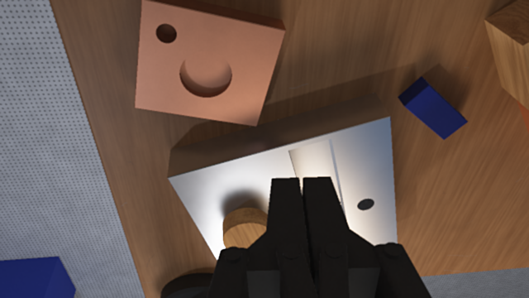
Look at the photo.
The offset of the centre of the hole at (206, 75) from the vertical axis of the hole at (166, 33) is 3.6 cm.
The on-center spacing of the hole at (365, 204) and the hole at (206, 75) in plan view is 17.4 cm.
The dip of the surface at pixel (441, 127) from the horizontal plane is 0°.
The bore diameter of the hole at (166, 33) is 1.2 cm.
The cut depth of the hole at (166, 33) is 1.3 cm.
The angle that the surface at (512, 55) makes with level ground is 90°.
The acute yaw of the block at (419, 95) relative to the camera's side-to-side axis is 40°.
